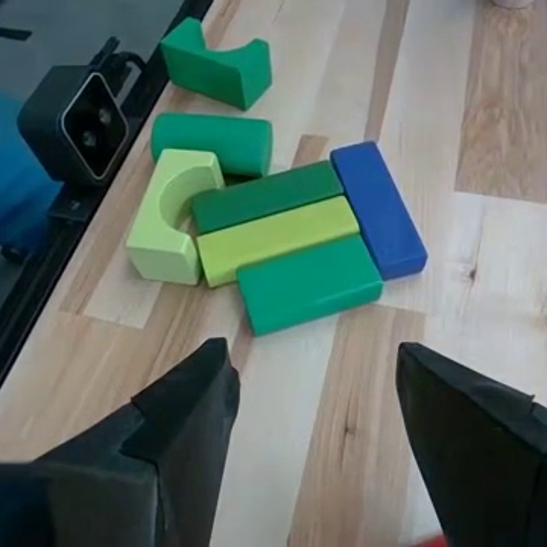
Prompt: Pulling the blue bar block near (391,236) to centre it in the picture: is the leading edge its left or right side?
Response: left

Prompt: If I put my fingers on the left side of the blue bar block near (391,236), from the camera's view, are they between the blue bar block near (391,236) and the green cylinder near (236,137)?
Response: yes

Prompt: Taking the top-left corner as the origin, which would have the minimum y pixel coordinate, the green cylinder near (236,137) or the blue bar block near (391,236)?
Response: the green cylinder

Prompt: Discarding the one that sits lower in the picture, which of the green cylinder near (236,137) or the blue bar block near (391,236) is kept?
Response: the green cylinder

